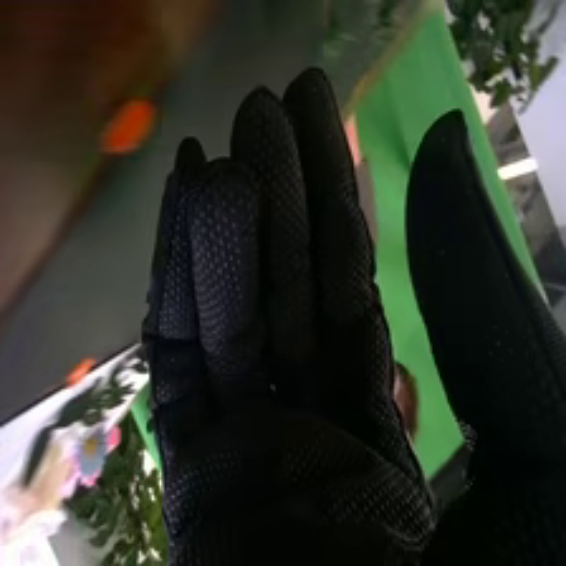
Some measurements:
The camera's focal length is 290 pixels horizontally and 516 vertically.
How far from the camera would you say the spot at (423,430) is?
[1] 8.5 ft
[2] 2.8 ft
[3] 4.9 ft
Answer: 3
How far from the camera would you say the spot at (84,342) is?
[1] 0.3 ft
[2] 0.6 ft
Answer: 2
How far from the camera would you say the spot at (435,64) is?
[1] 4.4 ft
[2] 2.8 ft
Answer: 1
